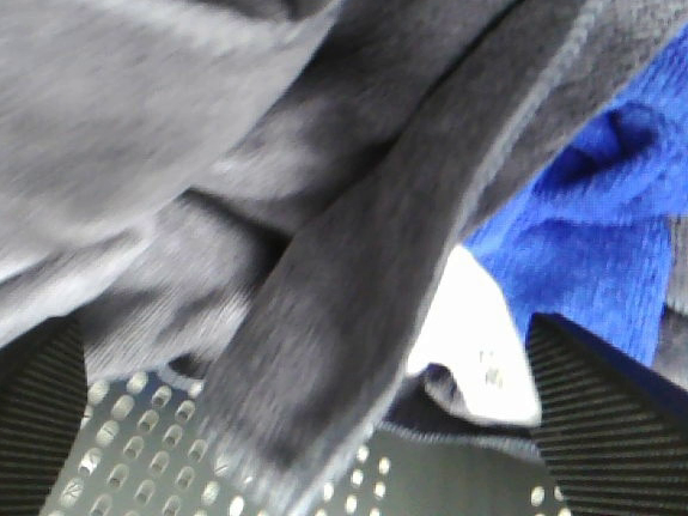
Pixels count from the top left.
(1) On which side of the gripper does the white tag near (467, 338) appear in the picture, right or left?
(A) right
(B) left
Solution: A
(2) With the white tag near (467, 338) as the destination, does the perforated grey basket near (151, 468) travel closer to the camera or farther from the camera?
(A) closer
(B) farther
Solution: A
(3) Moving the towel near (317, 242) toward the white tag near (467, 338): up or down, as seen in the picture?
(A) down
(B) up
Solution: A
